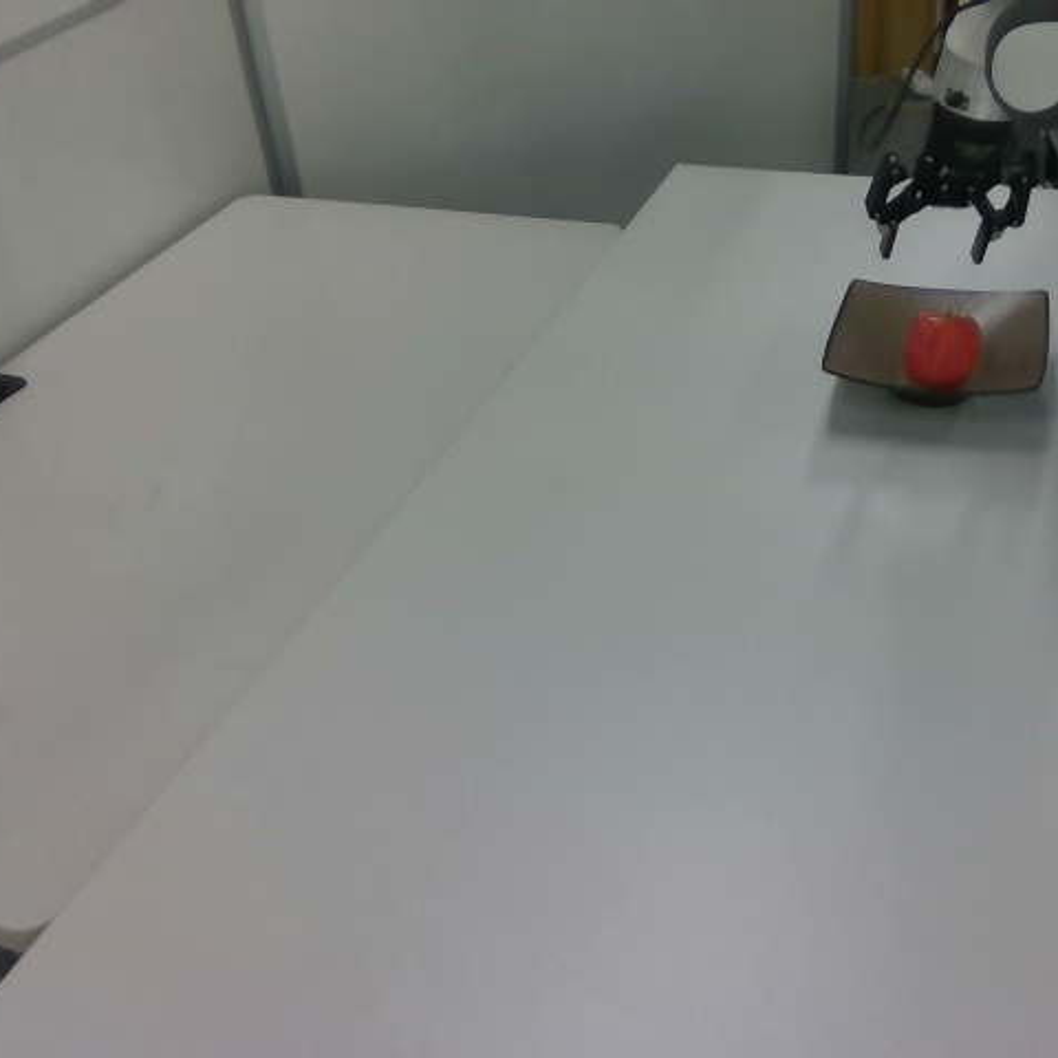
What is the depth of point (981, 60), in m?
1.152
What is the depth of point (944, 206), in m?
1.286
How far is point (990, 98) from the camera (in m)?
1.171
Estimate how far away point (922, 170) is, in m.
1.259
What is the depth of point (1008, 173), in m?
1.268
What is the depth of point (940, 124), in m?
1.220
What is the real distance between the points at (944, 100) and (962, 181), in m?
0.096
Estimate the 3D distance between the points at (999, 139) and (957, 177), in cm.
6.0
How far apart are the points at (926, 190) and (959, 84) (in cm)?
11.9
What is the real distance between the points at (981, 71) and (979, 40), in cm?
2.6
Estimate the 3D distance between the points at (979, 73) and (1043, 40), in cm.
14.2
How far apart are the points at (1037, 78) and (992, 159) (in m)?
0.196
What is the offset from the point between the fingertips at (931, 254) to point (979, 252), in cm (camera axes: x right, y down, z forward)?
4.4, 0.1, -1.4
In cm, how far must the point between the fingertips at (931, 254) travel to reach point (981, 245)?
4.9
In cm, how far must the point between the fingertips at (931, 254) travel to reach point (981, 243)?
4.9
